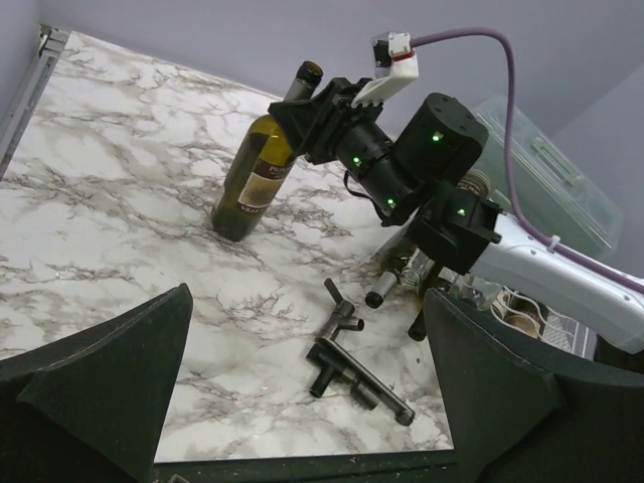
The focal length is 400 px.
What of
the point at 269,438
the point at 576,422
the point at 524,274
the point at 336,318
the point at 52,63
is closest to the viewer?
the point at 576,422

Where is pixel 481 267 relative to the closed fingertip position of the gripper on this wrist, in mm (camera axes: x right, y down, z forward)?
(164, 2, 247)

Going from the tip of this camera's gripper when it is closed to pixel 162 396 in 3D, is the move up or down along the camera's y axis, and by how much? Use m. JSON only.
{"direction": "down", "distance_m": 0.029}

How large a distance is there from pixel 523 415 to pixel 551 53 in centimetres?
102.1

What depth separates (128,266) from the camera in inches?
21.34

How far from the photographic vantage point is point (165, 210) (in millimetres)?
610

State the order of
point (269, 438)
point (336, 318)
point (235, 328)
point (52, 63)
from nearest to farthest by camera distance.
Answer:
point (269, 438) < point (235, 328) < point (336, 318) < point (52, 63)

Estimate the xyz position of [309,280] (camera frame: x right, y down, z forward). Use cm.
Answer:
(-2.7, 5.7, 66.6)

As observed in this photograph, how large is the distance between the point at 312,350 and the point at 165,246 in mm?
267

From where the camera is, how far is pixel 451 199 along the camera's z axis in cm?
38.7

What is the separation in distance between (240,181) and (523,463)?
0.501 metres

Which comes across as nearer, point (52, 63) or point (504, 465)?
point (504, 465)

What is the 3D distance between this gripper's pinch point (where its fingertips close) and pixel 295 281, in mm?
506

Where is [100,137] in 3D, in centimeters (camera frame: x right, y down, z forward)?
(-36.0, -17.4, 62.4)

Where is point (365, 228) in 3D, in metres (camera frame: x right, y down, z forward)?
(0.081, -0.035, 0.789)

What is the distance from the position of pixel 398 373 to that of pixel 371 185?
0.373m

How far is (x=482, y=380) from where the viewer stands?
9.6 centimetres

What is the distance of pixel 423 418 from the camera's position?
629 mm

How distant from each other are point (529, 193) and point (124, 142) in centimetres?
77.6

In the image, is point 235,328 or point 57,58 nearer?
point 235,328

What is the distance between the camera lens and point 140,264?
21.65 inches

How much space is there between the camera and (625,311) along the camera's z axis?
36.5cm

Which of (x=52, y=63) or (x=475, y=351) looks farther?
(x=52, y=63)

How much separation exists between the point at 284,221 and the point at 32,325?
0.391 m

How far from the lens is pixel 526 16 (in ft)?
2.574

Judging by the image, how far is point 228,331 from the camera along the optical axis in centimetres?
55.9

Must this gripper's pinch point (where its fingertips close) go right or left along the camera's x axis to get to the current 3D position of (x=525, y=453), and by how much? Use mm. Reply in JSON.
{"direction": "right", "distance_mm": 46}
